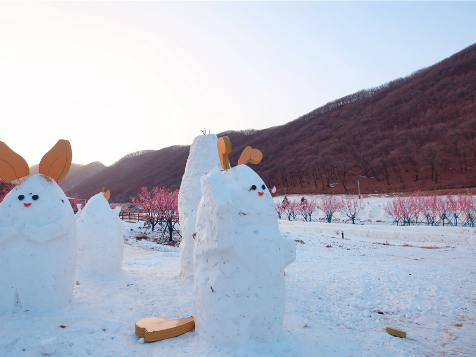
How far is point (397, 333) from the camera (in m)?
4.027
